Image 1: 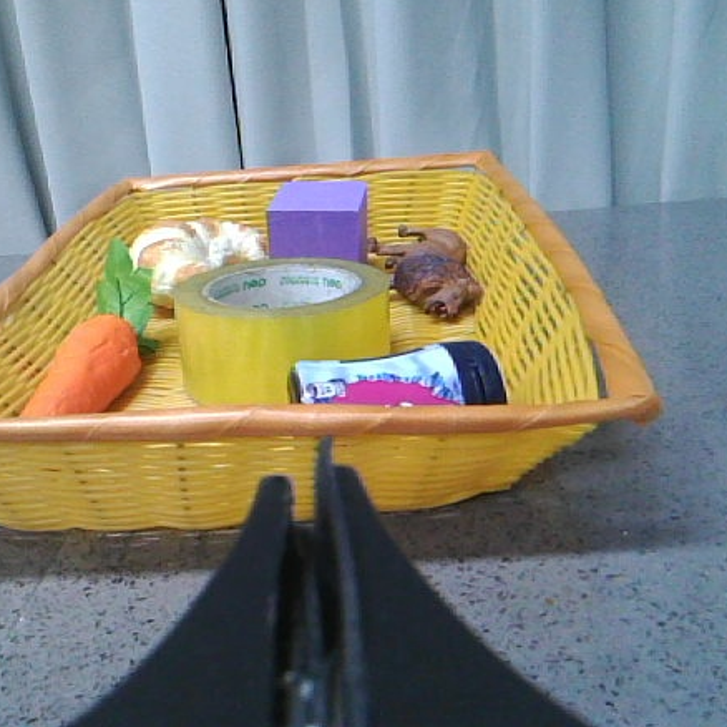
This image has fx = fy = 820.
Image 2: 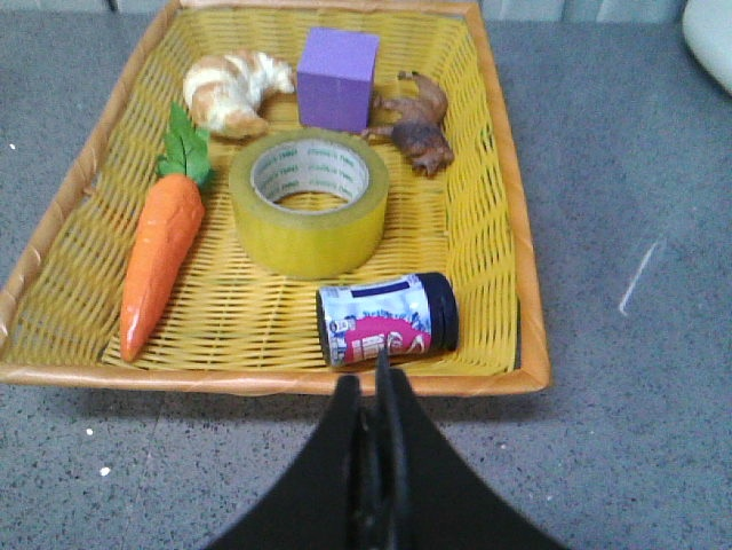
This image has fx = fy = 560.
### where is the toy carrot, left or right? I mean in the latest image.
Left

